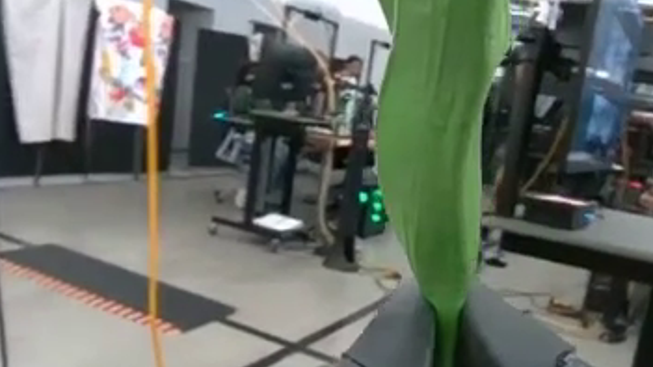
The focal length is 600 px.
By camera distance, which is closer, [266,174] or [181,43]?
[266,174]

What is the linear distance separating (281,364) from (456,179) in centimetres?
277.5

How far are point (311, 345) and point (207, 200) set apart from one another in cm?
303.2

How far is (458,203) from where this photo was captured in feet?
0.281

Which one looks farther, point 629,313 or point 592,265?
point 629,313

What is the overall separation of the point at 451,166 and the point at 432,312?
0.023m

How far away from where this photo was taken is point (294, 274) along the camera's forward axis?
4028 mm

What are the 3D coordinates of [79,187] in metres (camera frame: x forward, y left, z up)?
(5.717, 2.239, -0.042)

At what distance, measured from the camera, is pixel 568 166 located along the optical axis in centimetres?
108.3

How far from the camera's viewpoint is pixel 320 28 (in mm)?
5719

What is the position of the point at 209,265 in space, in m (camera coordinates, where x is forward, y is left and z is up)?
(3.985, 0.752, -0.536)

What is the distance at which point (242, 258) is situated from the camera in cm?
425.9

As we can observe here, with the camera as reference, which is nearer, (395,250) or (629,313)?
(629,313)

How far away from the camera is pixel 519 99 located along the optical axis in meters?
1.231

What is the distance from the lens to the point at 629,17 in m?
1.337

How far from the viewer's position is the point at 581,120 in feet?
3.631

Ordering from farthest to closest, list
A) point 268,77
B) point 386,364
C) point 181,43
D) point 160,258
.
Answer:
point 181,43 > point 268,77 > point 160,258 > point 386,364

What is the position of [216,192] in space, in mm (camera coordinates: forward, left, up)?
(6015, 1055, -97)

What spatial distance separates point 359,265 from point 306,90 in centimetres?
138.8

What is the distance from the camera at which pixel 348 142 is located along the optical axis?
185.27 inches

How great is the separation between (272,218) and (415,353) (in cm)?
483.3

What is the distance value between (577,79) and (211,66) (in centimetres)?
552.5

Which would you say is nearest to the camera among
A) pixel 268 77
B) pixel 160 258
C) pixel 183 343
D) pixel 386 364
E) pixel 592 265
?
pixel 386 364
